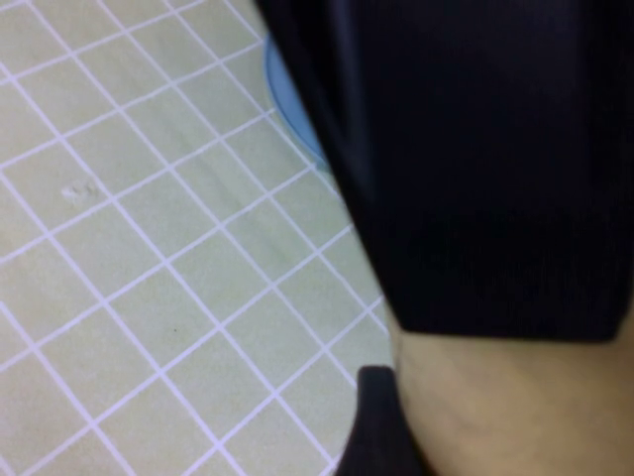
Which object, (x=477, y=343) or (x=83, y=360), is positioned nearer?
(x=477, y=343)

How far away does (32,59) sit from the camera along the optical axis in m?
0.33

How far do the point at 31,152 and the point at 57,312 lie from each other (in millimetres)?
88

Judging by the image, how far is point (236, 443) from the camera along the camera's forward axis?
28.7cm

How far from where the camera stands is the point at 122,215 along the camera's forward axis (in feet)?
1.03

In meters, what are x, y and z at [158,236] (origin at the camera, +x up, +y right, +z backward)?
(0.004, -0.079, -0.314)

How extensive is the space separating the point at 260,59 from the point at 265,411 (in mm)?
215

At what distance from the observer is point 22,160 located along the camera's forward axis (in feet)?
1.01

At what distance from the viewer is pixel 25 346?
276 millimetres

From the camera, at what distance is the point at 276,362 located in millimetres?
308

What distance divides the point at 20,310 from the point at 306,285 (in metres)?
0.14

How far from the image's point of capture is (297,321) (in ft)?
1.05

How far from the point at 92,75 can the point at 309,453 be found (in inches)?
9.28

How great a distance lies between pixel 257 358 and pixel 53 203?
0.13 m

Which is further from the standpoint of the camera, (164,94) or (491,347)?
(164,94)

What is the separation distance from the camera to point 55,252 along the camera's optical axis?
29.6 centimetres

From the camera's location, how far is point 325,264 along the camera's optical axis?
33.7cm

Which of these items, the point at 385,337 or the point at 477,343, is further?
the point at 385,337

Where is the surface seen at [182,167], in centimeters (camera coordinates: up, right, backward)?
(4.3, -7.0, -33.3)

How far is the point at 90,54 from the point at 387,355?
0.24 meters

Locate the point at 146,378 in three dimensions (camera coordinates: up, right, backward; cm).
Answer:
(-6.4, -7.8, -28.6)
